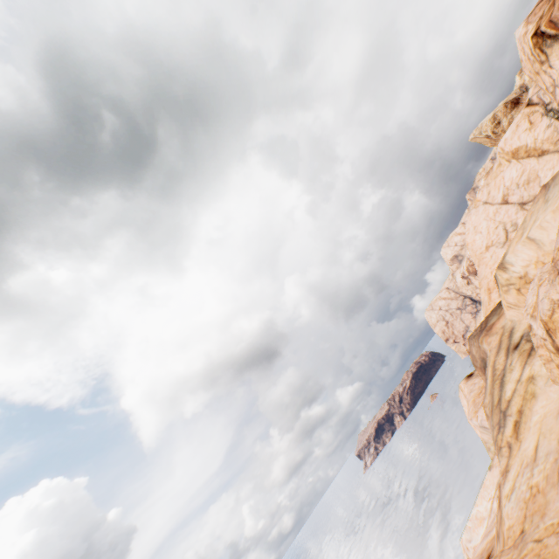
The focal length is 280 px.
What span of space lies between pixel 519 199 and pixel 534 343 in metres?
15.7

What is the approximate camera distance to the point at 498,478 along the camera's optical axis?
1573 cm

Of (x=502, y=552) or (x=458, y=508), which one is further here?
(x=458, y=508)

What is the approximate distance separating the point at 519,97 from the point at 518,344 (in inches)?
3938

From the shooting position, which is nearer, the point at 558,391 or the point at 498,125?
the point at 558,391

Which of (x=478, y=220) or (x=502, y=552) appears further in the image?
(x=478, y=220)

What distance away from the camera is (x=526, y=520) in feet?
19.2

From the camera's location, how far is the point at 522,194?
750 inches

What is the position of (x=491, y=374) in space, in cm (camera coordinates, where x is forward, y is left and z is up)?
(1168, -885, -396)

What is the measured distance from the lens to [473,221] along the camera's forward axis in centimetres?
2405

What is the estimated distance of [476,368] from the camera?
1507 cm

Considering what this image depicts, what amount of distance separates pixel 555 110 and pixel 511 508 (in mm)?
19529

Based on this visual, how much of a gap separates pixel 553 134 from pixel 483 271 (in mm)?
9890

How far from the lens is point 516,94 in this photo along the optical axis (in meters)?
78.0

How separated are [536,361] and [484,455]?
76.6 meters

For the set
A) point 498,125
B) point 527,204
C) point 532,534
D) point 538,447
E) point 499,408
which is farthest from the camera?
point 498,125

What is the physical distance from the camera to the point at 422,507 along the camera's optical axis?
250ft

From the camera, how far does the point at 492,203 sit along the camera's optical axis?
72.1 feet

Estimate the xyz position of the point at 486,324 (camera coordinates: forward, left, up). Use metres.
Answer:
(14.55, -10.76, -2.34)

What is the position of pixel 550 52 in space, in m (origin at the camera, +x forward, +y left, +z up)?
(10.69, -10.37, 8.67)

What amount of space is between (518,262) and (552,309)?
300 centimetres

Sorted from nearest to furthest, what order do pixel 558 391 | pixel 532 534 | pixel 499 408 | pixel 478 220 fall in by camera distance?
pixel 532 534, pixel 558 391, pixel 499 408, pixel 478 220

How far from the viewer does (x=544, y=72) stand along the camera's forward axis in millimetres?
11375
